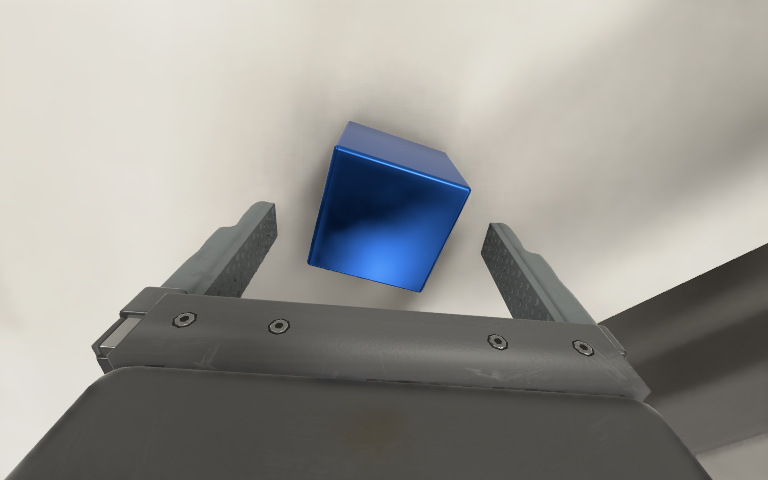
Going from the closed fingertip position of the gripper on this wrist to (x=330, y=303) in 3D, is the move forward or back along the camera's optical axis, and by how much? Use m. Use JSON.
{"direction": "forward", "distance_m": 0.074}

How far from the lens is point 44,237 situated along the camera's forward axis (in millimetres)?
207

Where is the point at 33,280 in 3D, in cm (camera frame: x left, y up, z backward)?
(25.6, -3.0, -22.5)

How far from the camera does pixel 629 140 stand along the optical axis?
178mm

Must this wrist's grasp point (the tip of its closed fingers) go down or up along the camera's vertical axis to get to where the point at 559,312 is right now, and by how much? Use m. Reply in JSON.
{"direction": "down", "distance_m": 0.030}

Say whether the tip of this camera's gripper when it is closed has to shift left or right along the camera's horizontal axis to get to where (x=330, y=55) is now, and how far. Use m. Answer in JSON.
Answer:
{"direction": "left", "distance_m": 0.026}

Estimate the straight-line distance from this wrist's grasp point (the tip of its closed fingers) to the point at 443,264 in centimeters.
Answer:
7.5

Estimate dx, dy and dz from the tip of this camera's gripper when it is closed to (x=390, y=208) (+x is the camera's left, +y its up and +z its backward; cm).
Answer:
(-0.4, 0.8, 3.1)

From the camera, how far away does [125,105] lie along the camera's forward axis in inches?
6.54

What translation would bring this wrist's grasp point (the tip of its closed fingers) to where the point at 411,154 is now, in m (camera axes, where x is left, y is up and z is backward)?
(-0.014, 0.035, 0.017)

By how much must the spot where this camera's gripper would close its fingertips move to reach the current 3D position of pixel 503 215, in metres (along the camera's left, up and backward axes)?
(-0.079, 0.010, -0.038)

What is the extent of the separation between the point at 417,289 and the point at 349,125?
0.298 ft

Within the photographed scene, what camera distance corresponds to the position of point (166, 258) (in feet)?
0.708

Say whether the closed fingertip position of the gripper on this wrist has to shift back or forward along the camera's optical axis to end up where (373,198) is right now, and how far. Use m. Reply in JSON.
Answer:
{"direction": "back", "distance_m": 0.034}

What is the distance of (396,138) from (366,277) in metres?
0.078

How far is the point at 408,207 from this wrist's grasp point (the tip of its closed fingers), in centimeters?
3.4

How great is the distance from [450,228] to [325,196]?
5.7 cm

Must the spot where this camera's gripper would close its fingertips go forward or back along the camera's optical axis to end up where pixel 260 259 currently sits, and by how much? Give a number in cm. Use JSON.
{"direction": "back", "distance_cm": 2.3}

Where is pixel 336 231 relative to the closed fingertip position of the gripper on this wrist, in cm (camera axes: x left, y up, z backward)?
(2.1, -0.2, 2.6)

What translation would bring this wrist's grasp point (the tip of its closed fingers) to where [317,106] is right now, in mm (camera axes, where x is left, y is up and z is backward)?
(35, 67, -4)
